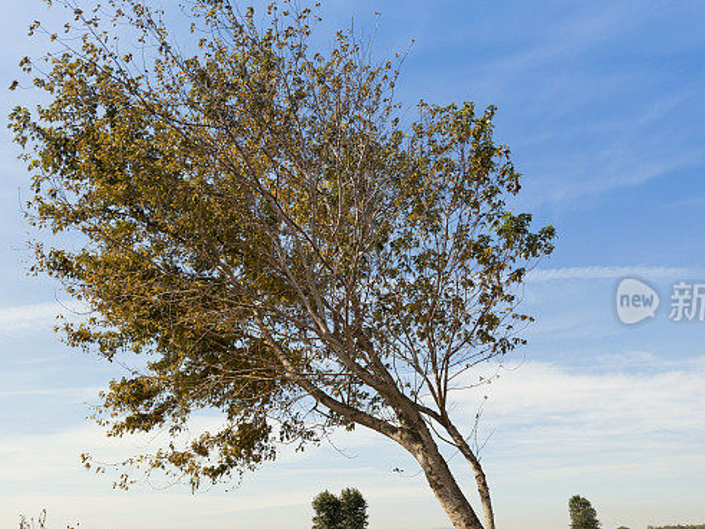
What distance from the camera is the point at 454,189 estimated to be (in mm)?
10288

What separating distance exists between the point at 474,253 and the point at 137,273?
223 inches

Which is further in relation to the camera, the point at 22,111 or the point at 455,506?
the point at 22,111

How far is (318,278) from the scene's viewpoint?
10.2 metres

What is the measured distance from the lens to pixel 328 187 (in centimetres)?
1007

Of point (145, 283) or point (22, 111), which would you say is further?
point (22, 111)

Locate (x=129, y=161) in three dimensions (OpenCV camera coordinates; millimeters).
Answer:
(-3787, -1737, 10356)

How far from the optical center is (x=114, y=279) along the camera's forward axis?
33.2 ft

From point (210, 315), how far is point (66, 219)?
3647mm

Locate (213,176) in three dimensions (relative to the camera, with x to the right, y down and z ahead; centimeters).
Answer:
(-234, -147, 1017)

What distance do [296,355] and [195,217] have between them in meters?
2.99

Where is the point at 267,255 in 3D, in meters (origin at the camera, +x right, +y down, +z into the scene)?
(-1.44, -0.15, 10.20)

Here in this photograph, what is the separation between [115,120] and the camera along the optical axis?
11065mm

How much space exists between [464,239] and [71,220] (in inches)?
288

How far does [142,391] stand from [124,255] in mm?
2675

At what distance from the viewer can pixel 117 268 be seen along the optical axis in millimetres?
10342

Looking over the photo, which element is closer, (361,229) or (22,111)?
(361,229)

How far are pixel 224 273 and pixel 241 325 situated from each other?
97 centimetres

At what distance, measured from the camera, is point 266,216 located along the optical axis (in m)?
10.2

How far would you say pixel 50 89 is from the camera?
11.3m

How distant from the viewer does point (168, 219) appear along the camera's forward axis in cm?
1033
